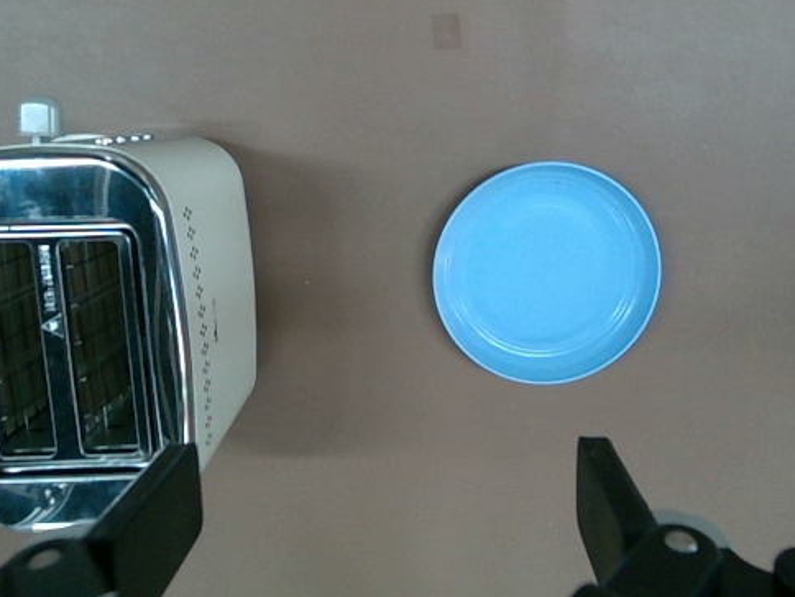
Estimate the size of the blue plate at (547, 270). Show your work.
Physical size ≈ 19.8 cm
Edge pixels: (466, 353), (626, 193)
Size in pixels = √((626 − 466)² + (353 − 193)²) = 226 px
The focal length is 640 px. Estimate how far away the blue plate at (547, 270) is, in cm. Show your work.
Depth = focal length × physical size / size in pixels = 640 × 19.8 / 226 = 56.1 cm
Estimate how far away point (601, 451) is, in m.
0.14
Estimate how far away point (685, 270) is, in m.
0.58
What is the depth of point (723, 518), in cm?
61.9
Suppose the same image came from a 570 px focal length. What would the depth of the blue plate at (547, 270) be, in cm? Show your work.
Depth = focal length × physical size / size in pixels = 570 × 19.8 / 226 = 49.9 cm
